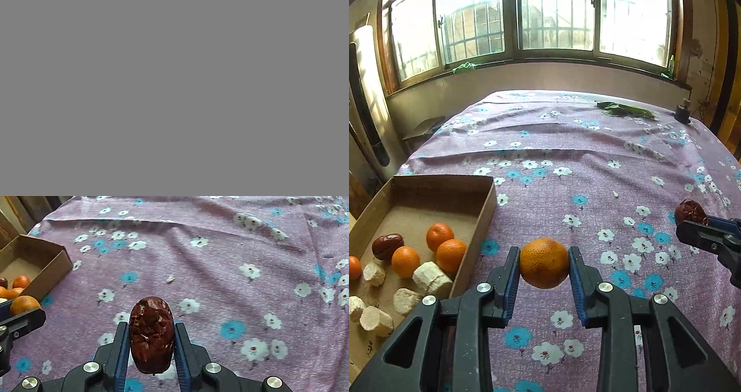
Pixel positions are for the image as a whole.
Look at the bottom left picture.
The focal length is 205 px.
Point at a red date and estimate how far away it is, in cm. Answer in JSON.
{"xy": [152, 338], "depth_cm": 10.2}
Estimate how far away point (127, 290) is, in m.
0.249
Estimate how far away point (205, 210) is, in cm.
32.3
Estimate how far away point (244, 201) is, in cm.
31.5
